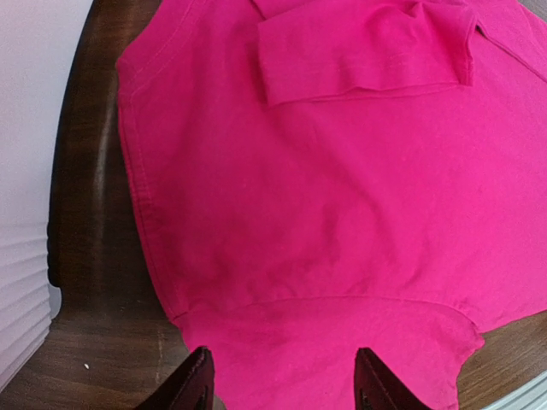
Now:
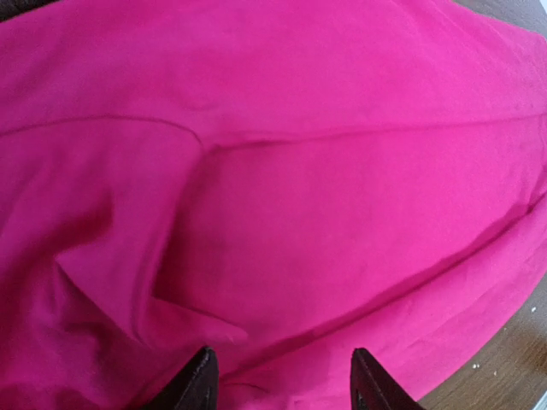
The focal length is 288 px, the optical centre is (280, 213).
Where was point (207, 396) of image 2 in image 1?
on the gripper
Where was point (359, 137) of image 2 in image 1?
[507, 54]
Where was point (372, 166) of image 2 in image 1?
[512, 67]
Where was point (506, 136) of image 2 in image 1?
out of view
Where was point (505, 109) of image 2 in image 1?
out of view
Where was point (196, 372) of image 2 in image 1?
on the gripper
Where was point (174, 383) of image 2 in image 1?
on the gripper
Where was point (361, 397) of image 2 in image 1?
on the gripper
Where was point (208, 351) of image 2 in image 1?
on the gripper
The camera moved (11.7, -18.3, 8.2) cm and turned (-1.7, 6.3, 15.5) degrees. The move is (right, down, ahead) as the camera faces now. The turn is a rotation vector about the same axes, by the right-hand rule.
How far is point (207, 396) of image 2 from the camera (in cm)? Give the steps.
Match in image 1: it moves with the camera, so can't triangulate
Depth ≈ 8.0 cm
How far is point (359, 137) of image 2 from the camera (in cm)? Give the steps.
Match in image 1: (507, 54)
Lens distortion: too large to triangulate
Depth ≈ 13.0 cm
